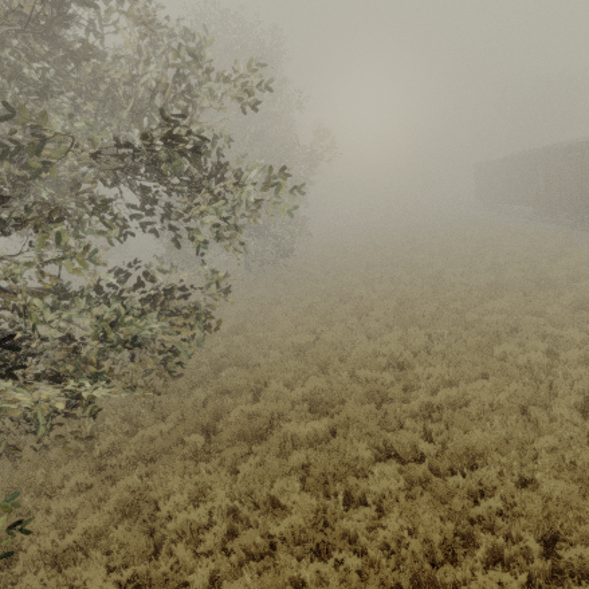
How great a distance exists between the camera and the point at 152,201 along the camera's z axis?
8489 mm

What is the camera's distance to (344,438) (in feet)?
28.3

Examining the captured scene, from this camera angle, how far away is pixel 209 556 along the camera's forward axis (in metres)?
6.12

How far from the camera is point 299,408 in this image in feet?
32.6

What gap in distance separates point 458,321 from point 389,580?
407 inches

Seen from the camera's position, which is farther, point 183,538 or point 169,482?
point 169,482

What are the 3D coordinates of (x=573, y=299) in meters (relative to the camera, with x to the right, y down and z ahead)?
(9.25, 0.19, 13.38)

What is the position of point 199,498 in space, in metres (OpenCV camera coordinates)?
(-1.50, 3.30, 7.03)

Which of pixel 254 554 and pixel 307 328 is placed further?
pixel 307 328

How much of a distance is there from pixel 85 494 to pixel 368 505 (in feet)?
17.3

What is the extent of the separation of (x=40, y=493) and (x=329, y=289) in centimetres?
1397

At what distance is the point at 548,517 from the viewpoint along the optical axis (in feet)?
18.0

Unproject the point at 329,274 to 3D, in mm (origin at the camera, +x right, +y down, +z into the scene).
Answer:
(2107, -1118, 24550)

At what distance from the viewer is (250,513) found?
6.96m

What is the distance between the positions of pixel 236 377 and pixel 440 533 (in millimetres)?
7788

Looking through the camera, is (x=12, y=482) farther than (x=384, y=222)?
No

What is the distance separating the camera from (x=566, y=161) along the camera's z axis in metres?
22.8

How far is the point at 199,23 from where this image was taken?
2611 cm

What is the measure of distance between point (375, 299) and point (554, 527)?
42.8 feet

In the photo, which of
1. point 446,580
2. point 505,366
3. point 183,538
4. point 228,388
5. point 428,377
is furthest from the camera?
point 228,388

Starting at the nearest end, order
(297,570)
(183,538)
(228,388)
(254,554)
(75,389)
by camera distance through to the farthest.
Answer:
(297,570) → (254,554) → (183,538) → (75,389) → (228,388)

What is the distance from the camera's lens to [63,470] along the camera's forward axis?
8.85 m

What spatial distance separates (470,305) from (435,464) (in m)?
8.82
